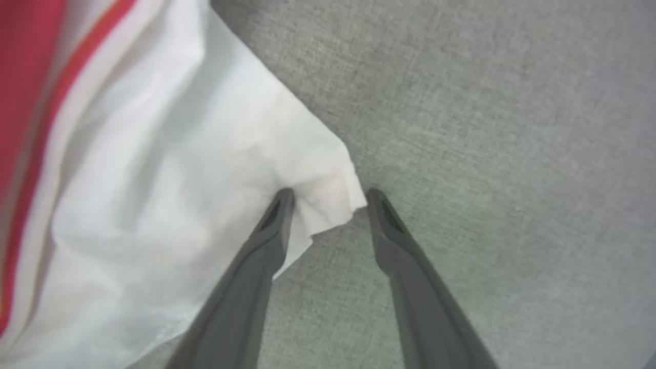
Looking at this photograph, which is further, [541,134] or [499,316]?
[499,316]

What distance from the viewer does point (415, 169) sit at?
0.091 metres

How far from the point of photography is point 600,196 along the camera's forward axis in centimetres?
10.2

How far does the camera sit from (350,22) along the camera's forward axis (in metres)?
0.081

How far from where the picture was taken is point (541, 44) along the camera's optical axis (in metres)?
0.080

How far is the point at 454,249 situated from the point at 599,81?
82 mm

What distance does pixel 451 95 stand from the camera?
8.5cm

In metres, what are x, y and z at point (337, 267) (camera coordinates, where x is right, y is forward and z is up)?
(0.004, 0.097, -0.034)

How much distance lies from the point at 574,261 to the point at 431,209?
0.274 feet

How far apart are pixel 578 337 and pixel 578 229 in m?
0.081

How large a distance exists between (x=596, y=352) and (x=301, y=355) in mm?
187

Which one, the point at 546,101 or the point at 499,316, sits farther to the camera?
the point at 499,316

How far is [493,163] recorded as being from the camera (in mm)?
89

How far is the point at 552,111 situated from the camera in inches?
3.40

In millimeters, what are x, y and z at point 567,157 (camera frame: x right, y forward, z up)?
(93, 93, 9)

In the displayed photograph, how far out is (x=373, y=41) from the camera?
0.082m

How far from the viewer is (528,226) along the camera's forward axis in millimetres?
100

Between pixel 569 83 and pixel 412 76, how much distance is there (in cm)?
5.7

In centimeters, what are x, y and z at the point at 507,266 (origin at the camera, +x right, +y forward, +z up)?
(7.8, 10.6, -3.7)

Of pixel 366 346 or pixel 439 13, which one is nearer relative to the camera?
pixel 439 13

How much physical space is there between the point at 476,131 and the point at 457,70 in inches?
0.87
